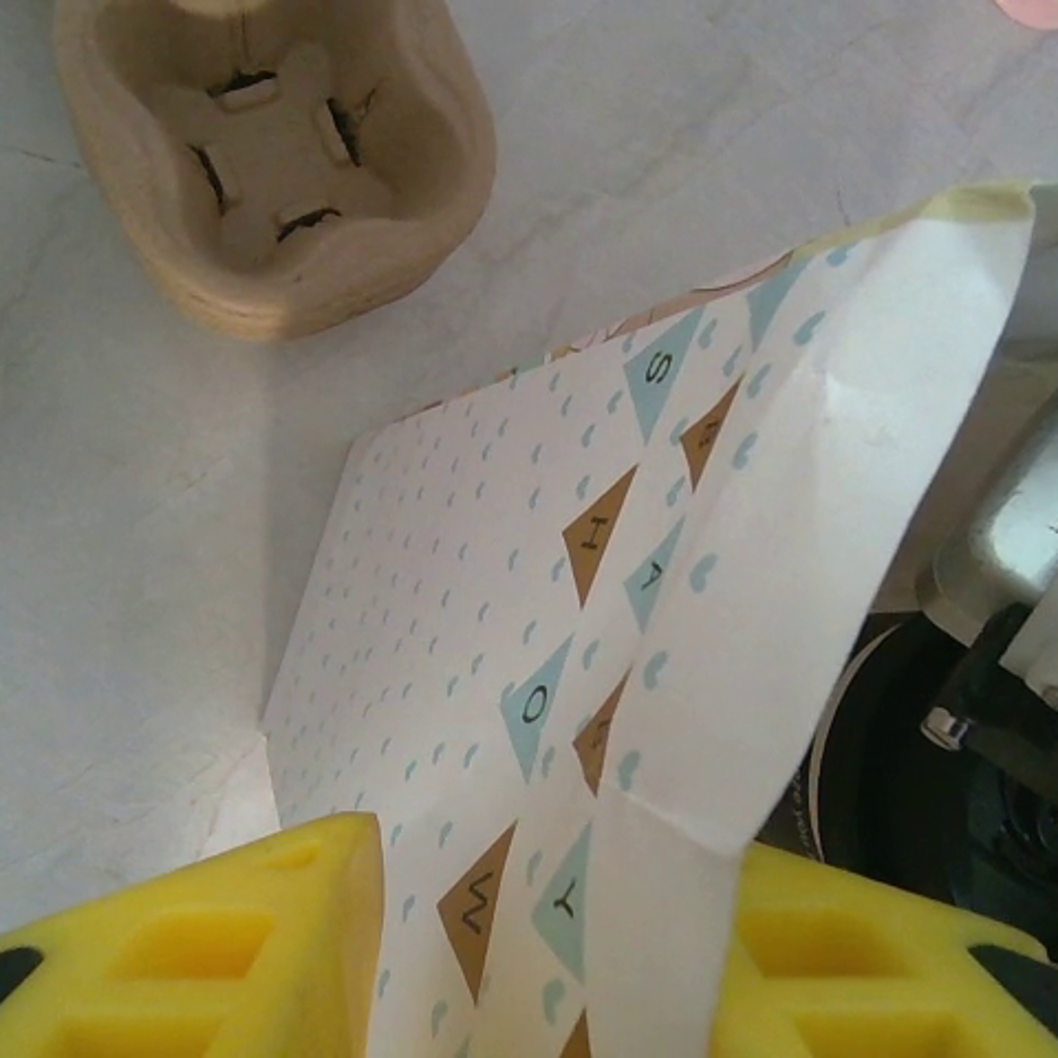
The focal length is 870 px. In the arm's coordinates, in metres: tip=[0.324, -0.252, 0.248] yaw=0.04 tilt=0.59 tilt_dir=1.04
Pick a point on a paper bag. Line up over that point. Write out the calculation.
Paper bag: at (600, 571)
Going straight down, the gripper lands at: (504, 859)
Gap right in the picture ≈ 0.014 m
Gap up in the picture ≈ 0.030 m
Picture right, in the arm's axes = (cos(yaw), sin(yaw)) = (cos(0.04), sin(0.04)) = (0.999, 0.040)
Picture up, in the arm's axes = (-sin(yaw), cos(yaw)) = (-0.040, 0.999)
Move = gap right * picture right + gap up * picture up = 0.014 * (0.999, 0.040) + 0.030 * (-0.040, 0.999) = (0.013, 0.031) m
Goal = tip + move = (0.324, -0.252) + (0.013, 0.031) = (0.337, -0.221) m
Length of the move = sqrt(0.013^2 + 0.031^2) = 0.034 m
Lined up to begin with (within 0.02 m)? 0.034 >= 0.02, so no
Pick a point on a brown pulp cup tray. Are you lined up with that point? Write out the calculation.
Brown pulp cup tray: at (292, 153)
Going straight down, the gripper lands at: (504, 859)
Gap right in the picture ≈ -0.002 m
Gap up in the picture ≈ 0.160 m
Picture right, in the arm's axes = (cos(yaw), sin(yaw)) = (cos(0.04), sin(0.04)) = (0.999, 0.040)
Picture up, in the arm's axes = (-sin(yaw), cos(yaw)) = (-0.040, 0.999)
Move = gap right * picture right + gap up * picture up = -0.002 * (0.999, 0.040) + 0.160 * (-0.040, 0.999) = (-0.008, 0.160) m
Goal = tip + move = (0.324, -0.252) + (-0.008, 0.160) = (0.316, -0.092) m
Length of the move = sqrt((-0.008)^2 + 0.160^2) = 0.160 m
Lined up (within 0.02 m)? 0.160 >= 0.02, so no
